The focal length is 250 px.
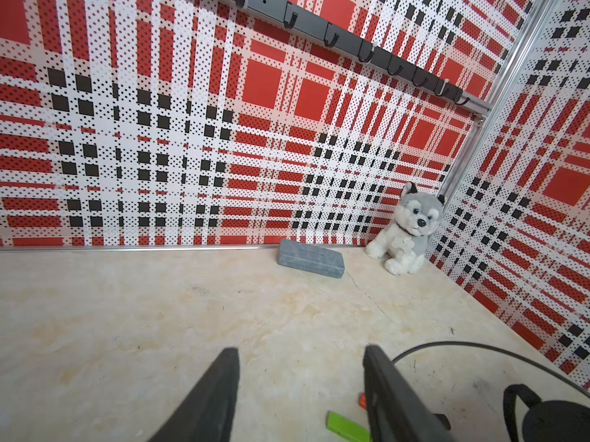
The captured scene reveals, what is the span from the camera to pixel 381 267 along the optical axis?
698 mm

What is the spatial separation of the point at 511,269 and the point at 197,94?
89.0cm

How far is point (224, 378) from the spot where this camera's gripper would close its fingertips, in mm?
29

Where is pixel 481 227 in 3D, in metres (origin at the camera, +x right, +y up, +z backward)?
(0.579, -0.017, -0.759)

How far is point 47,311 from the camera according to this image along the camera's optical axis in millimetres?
361

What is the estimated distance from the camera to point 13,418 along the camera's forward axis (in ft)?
0.857

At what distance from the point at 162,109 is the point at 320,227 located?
486 millimetres

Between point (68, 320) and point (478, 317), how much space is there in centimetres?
82.7

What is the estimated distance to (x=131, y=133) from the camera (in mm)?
450

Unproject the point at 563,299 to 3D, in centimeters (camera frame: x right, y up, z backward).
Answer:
(65.5, -17.9, -59.4)

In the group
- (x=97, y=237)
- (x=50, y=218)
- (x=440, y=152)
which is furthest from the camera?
(x=440, y=152)

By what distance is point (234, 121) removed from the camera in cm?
50.6

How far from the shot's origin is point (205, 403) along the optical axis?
6.7 centimetres

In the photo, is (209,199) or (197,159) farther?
(209,199)

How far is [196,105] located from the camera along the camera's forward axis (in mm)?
467

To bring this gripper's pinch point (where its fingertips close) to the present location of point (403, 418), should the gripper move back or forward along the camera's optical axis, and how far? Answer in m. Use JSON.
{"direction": "back", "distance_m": 0.034}

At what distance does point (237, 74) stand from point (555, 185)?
2.618 ft

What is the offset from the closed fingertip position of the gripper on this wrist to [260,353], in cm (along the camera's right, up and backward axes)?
(-5.5, -14.3, -29.4)

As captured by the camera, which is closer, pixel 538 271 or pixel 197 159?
pixel 197 159

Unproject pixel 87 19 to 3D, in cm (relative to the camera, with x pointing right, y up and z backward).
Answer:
(-29.6, 27.0, -35.7)

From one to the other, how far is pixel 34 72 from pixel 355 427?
646 millimetres

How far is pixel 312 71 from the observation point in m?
0.512

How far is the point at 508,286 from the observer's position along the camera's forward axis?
2.272 feet

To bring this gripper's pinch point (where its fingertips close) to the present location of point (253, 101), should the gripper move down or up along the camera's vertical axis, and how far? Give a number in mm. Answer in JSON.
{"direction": "up", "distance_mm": 276}

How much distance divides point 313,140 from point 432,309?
1.567ft

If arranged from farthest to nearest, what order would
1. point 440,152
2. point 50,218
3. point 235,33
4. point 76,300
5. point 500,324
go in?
point 440,152 → point 500,324 → point 50,218 → point 235,33 → point 76,300
